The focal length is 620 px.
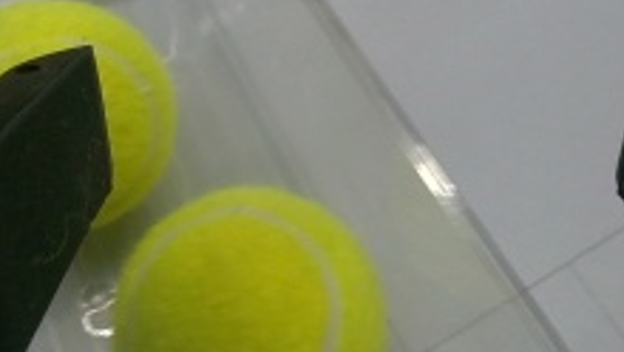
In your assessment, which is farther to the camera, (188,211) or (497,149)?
(497,149)

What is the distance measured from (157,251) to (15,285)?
66 millimetres

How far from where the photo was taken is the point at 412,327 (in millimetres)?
198

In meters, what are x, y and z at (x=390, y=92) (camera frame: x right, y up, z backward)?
(0.030, 0.033, -0.236)

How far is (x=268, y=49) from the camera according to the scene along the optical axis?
23.8cm

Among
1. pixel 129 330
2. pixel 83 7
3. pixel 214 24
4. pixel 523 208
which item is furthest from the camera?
pixel 214 24

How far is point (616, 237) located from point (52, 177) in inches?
7.86

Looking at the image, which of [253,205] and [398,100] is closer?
[253,205]

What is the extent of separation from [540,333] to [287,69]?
0.129 m

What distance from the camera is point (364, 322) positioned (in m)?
0.140

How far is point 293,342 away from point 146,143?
0.064 m

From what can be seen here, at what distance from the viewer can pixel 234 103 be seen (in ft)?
0.739

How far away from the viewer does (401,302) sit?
0.659 feet

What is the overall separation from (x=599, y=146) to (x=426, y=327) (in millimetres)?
103

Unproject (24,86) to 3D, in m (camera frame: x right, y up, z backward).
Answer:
(-0.039, 0.012, -0.083)

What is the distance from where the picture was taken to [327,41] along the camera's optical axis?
244mm

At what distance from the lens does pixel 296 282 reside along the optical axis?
0.135 meters

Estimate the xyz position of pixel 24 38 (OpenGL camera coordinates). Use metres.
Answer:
(-0.071, 0.034, -0.151)

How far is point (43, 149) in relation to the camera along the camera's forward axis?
8.0cm

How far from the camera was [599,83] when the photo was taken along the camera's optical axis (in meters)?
0.249

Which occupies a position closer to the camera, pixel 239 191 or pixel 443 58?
pixel 239 191

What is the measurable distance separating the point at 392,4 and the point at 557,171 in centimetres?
9.6

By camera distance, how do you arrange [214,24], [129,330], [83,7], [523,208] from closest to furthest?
[129,330]
[83,7]
[523,208]
[214,24]
